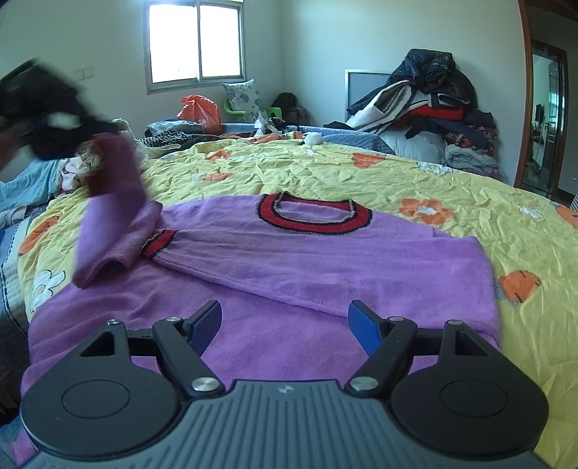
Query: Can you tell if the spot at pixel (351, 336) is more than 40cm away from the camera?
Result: no
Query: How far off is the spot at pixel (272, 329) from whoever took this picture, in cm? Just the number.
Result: 21.0
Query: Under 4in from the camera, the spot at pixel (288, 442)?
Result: yes
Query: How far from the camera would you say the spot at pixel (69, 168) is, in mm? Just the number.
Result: 729
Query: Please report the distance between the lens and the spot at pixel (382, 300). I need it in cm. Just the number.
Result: 22.3
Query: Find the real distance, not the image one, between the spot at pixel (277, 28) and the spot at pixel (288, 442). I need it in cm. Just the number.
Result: 363.1
